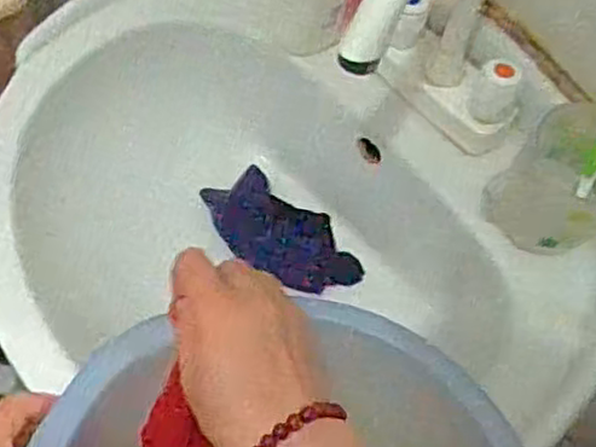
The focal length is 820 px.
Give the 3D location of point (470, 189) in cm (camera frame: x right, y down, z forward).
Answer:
(13.9, -2.8, 66.5)

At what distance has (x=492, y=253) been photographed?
2.107 feet

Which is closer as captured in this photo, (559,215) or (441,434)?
(441,434)

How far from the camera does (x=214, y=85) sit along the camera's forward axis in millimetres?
756

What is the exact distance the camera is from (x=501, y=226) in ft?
2.08

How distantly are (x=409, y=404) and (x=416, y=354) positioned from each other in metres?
0.03

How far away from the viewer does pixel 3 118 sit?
66.4 centimetres

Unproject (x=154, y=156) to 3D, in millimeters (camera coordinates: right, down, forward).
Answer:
(-136, -63, 772)

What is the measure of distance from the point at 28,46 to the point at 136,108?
10.9cm

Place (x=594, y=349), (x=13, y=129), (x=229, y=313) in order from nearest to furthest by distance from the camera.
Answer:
(x=229, y=313)
(x=594, y=349)
(x=13, y=129)

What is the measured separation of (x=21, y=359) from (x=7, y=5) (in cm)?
29.9

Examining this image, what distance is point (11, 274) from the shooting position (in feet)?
1.99

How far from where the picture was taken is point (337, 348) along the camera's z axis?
50.7 centimetres

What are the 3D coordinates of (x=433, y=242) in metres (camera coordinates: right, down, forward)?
(0.115, 0.016, 0.698)

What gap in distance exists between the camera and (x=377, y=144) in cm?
71.4

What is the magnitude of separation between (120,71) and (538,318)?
0.41m

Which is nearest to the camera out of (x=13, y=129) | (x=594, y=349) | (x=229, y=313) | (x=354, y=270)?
(x=229, y=313)

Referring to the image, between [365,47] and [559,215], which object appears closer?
[365,47]

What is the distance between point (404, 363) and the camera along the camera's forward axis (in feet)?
1.63

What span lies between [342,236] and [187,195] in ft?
0.50

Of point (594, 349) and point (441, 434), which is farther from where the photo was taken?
point (594, 349)

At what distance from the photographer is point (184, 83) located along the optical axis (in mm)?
753

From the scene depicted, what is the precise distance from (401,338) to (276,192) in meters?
0.31
